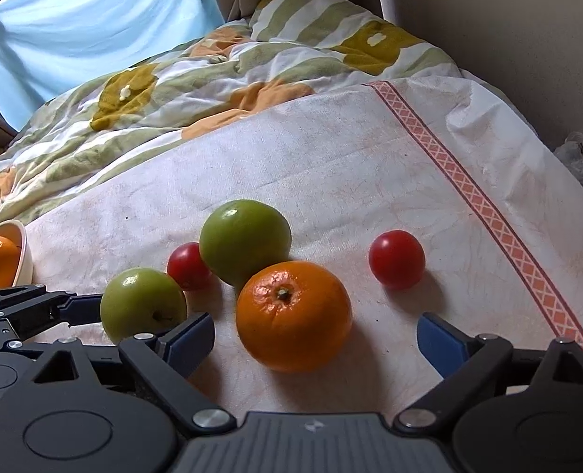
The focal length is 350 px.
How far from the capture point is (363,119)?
0.305 metres

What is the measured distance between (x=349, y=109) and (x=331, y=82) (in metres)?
0.413

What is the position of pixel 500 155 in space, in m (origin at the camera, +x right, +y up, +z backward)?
(0.152, 0.060, -0.219)

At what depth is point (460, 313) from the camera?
178 millimetres

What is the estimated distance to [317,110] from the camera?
33.2cm

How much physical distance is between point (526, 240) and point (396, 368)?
0.121 m

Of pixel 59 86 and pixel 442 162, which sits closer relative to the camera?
pixel 442 162

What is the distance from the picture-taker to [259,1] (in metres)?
0.953

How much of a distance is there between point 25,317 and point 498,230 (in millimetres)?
302

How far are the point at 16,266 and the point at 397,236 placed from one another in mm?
356

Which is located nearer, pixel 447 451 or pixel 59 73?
pixel 447 451

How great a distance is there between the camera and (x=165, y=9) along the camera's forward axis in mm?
1106

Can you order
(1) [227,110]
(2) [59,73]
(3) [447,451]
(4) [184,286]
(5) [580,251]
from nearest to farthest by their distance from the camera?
1. (3) [447,451]
2. (5) [580,251]
3. (4) [184,286]
4. (1) [227,110]
5. (2) [59,73]

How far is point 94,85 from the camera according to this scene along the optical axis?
3.121ft

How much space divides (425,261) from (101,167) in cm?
80.6

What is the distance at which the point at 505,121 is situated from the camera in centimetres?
21.6

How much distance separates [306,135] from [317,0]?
0.767 meters

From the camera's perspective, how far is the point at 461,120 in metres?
0.260

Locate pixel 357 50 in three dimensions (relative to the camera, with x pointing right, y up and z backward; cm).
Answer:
(15.7, 45.9, -76.6)

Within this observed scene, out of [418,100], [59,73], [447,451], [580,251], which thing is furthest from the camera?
[59,73]

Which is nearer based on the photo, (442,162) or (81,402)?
(81,402)

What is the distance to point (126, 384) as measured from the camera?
7.9 cm

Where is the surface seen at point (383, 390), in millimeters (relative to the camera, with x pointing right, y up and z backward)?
(47, -80, -165)
